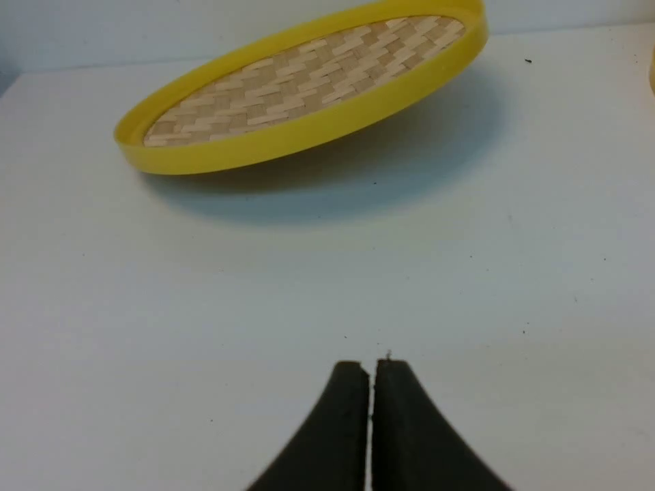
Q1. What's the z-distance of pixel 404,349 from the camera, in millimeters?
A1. 295mm

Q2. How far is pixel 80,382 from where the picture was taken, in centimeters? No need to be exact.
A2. 30cm

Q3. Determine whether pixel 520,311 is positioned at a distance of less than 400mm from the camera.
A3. yes

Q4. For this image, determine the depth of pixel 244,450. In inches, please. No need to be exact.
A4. 10in

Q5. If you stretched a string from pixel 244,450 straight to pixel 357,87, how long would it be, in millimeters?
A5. 272mm

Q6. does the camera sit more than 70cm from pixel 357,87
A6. no

